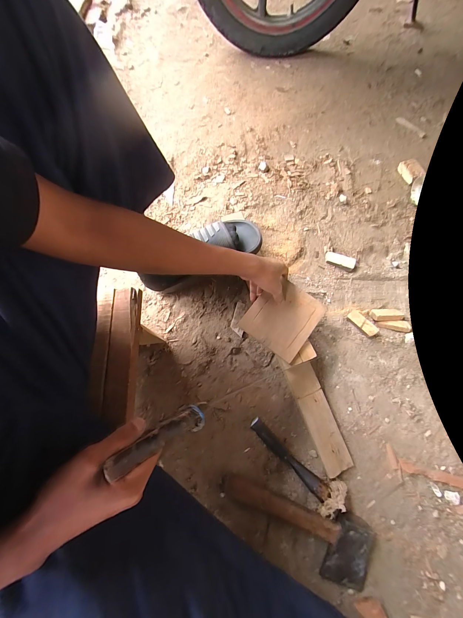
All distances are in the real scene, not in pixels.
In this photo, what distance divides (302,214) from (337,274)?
193 millimetres

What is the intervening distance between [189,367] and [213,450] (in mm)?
169

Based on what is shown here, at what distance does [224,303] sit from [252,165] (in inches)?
17.47

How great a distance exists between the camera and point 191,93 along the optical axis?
839 mm

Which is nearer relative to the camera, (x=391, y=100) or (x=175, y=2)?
(x=391, y=100)

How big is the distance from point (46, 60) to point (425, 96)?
1.08 meters

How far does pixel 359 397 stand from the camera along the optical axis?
1.713ft

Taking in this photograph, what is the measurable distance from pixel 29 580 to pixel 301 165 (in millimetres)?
920

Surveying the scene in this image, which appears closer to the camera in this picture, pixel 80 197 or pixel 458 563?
pixel 80 197

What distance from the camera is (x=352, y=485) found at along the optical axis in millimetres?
477

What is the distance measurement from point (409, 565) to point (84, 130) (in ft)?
2.67

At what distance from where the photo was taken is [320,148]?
2.442 feet

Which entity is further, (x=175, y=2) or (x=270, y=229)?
(x=175, y=2)

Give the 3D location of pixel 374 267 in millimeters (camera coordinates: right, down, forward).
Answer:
(360, -105, 620)

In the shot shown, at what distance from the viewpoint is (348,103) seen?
0.83 metres

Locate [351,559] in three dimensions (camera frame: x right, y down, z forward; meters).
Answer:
(0.208, 0.432, 0.425)

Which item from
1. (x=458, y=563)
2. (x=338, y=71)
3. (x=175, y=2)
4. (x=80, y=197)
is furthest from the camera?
(x=175, y=2)

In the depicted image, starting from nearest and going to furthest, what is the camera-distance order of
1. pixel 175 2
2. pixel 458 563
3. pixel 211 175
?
pixel 458 563 < pixel 211 175 < pixel 175 2

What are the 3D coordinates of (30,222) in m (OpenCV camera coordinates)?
(-0.184, -0.079, 0.225)

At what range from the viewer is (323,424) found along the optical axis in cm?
48.0

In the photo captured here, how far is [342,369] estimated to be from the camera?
542 mm

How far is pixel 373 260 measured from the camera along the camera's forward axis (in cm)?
63.2

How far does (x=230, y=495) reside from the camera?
463 mm
